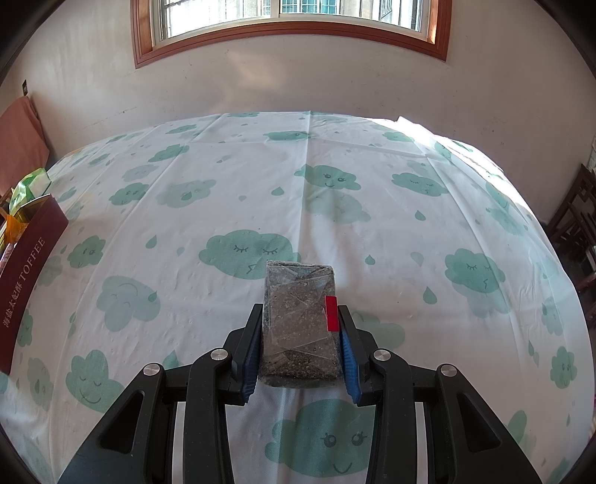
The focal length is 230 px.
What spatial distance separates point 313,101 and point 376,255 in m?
0.981

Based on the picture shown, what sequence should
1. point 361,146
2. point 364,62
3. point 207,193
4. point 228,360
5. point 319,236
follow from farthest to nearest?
1. point 364,62
2. point 361,146
3. point 207,193
4. point 319,236
5. point 228,360

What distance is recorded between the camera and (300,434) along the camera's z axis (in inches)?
3.40

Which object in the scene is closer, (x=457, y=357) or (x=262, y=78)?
(x=457, y=357)

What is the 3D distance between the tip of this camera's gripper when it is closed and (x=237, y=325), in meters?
0.037

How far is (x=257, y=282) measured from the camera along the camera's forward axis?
0.143 metres

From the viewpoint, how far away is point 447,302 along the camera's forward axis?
0.133m

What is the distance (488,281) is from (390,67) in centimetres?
101.3

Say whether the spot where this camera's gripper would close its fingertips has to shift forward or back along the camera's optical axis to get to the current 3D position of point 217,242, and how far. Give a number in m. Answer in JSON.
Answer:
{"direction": "forward", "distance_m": 0.035}

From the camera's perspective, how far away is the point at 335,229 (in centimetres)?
17.5

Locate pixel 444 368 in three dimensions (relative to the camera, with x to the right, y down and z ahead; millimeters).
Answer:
(53, 42, 63)

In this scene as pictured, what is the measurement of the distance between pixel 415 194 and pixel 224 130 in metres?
0.296

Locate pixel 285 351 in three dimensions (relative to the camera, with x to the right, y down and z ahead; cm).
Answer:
(-0.6, 4.2, 9.0)

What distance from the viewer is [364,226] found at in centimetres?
17.8

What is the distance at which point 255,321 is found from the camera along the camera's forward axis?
98 mm

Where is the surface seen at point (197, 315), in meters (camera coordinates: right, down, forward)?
(-0.062, 0.038, 0.127)

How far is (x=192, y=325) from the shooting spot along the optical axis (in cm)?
12.3

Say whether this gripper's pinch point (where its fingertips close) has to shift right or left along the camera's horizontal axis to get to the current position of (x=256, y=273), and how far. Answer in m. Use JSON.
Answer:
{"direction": "left", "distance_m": 0.029}

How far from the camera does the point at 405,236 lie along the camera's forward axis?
0.563 ft

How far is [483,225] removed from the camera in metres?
0.187

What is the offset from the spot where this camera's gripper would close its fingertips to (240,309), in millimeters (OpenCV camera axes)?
(-36, -2, 2)

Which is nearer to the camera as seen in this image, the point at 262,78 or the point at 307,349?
the point at 307,349

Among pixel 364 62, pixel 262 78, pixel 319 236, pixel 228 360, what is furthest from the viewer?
pixel 262 78

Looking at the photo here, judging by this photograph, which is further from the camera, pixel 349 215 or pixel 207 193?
pixel 207 193

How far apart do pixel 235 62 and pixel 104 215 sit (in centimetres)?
98.4

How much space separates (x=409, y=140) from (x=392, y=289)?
0.294 m

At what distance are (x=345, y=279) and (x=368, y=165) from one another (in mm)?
161
